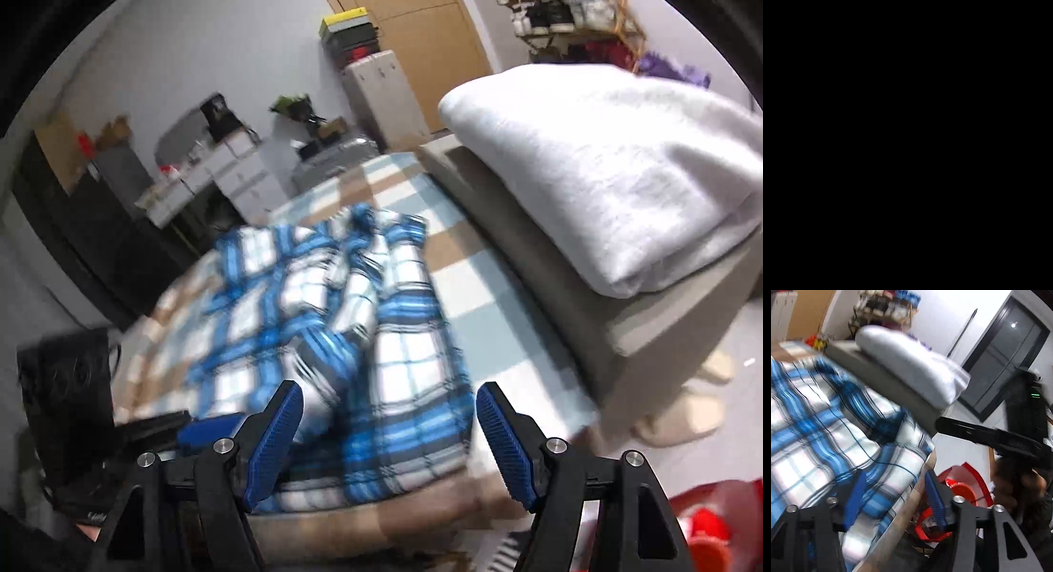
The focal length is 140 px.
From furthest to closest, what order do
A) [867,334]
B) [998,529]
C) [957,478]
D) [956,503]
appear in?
[957,478]
[867,334]
[956,503]
[998,529]

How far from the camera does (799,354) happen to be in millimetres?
265

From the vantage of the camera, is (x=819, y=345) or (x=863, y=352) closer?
(x=863, y=352)

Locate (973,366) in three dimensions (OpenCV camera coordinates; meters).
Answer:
(0.789, -0.799, 1.522)

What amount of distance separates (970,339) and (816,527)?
143.3 cm

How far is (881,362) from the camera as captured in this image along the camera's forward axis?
0.309 meters

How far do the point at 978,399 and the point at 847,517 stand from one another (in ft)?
6.492

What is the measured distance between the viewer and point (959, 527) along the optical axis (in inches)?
2.14

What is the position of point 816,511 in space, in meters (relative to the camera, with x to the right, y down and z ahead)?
(-0.051, 0.044, 0.055)

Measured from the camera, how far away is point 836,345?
29.5cm

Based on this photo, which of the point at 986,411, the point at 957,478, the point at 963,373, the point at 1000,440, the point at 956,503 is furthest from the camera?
the point at 986,411

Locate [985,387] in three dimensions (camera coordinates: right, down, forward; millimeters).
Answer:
(966, -565, 1617)

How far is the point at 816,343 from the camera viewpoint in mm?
1067

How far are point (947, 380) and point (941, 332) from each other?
1.125 meters

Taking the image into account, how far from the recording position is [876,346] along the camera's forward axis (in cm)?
28.9

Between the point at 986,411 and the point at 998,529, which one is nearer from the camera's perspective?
the point at 998,529

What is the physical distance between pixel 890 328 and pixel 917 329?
0.270 meters

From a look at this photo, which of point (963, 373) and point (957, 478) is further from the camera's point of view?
point (957, 478)

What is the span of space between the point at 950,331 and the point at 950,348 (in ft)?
0.573

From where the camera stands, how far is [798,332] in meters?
1.061

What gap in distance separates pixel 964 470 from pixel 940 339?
1.152 metres

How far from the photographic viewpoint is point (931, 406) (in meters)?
0.301

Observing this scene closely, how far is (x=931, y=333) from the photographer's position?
109.4 cm
